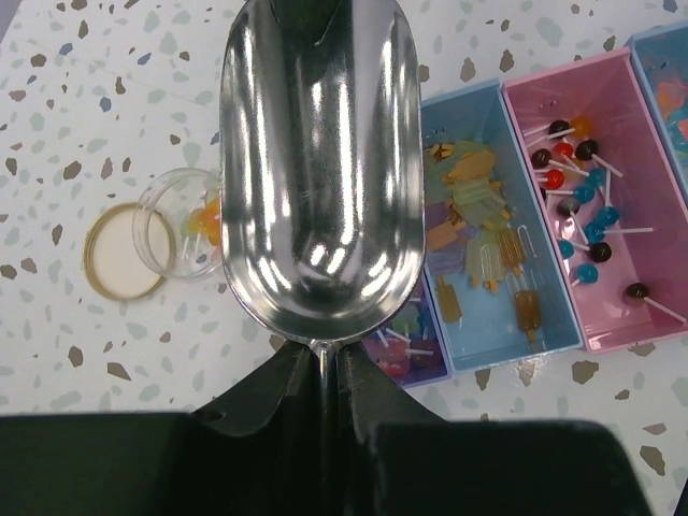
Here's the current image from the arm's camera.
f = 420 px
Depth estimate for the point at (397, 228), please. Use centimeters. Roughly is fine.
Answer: 11cm.
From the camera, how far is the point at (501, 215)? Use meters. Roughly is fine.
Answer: 0.31m.
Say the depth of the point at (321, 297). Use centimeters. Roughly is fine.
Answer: 11cm.
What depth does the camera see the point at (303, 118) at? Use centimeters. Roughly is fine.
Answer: 11cm.
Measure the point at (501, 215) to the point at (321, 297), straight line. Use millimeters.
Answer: 231mm.
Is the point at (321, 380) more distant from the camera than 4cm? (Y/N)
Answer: Y.
